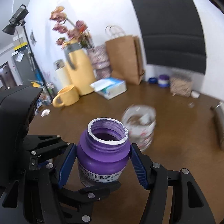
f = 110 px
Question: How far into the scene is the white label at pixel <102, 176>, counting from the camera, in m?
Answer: 0.096

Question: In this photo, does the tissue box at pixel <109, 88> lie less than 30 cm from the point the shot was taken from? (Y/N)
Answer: N

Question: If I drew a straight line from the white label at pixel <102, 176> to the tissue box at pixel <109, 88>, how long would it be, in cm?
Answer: 38.4

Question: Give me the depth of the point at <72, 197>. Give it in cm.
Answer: 7.0

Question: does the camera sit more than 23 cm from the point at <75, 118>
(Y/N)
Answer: Y

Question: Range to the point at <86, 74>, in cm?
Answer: 51.9

